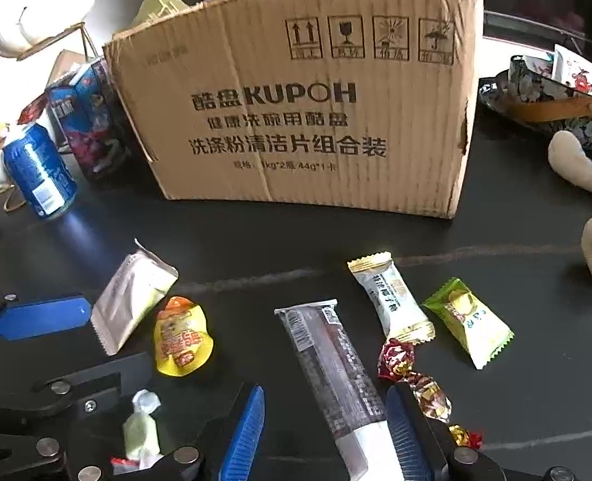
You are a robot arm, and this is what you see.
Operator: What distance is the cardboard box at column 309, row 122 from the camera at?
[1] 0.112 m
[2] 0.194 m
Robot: [2] 0.194 m
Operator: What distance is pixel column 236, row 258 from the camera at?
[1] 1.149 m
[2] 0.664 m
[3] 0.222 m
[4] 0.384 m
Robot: [3] 0.222 m
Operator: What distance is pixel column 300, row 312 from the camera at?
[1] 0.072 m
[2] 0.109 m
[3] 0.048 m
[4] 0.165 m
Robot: [4] 0.165 m
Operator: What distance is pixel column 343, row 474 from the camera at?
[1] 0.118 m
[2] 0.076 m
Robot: [1] 0.118 m
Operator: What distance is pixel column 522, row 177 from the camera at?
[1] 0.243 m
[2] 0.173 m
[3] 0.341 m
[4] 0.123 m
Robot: [1] 0.243 m
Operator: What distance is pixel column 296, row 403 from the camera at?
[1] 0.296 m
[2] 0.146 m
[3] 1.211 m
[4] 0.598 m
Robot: [2] 0.146 m
